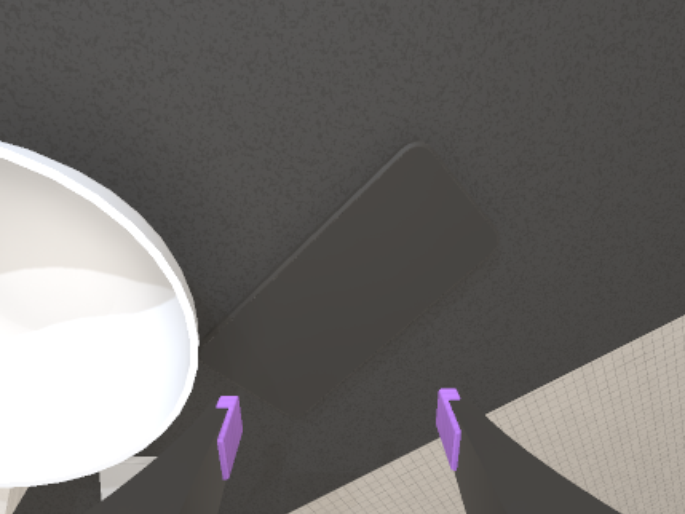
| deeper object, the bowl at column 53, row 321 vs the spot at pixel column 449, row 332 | The spot at pixel column 449, row 332 |
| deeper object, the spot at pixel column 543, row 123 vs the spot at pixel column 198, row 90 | The spot at pixel column 543, row 123 |
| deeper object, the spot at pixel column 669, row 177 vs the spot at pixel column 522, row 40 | The spot at pixel column 669, row 177 |
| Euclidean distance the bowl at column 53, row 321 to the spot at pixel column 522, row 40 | 25.0 cm |
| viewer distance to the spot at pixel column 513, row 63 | 17.7 cm |
